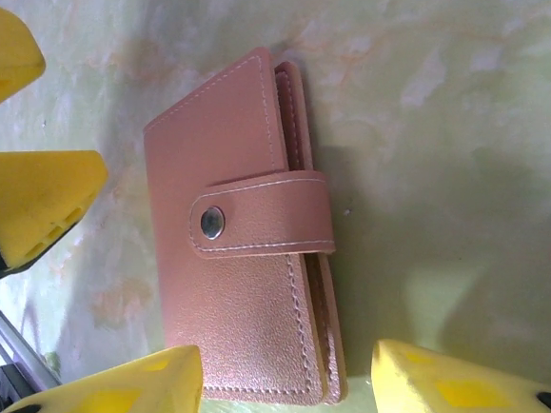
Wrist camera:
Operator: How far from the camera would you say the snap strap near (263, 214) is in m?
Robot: about 0.101 m
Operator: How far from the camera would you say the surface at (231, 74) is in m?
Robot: about 0.122 m
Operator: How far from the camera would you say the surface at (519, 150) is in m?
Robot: about 0.080 m
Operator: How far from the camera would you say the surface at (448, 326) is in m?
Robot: about 0.088 m
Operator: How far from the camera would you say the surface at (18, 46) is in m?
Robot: about 0.088 m
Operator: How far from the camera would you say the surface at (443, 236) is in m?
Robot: about 0.090 m
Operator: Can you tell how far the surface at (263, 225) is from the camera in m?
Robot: about 0.100 m
